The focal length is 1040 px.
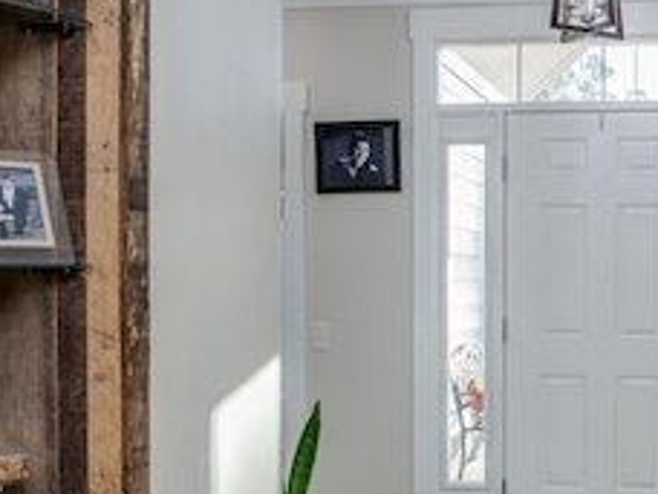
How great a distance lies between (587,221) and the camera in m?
4.47

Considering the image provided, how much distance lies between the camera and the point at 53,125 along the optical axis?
1916mm

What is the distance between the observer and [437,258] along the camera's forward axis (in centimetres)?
465

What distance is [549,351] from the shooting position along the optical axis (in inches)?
178

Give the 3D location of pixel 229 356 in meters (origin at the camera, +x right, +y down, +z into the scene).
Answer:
(-0.20, 0.23, 2.27)

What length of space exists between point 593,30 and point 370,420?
2.22 metres

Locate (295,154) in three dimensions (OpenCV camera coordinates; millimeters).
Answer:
(-130, -413, 4871)

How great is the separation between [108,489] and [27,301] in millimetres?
347

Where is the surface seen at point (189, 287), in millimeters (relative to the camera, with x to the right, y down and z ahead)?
(-259, 81, 2117)

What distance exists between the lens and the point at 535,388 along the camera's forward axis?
4537mm

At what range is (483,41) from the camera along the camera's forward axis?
465 cm

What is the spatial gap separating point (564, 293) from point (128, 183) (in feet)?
9.69

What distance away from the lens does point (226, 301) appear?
2.27m

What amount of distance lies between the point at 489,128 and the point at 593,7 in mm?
1475

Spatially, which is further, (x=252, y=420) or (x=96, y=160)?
(x=252, y=420)

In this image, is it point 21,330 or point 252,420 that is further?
point 252,420

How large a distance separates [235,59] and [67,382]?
796mm

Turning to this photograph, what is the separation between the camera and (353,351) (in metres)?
4.78

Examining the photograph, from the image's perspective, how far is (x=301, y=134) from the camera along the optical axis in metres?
4.88

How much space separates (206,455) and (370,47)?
298 cm
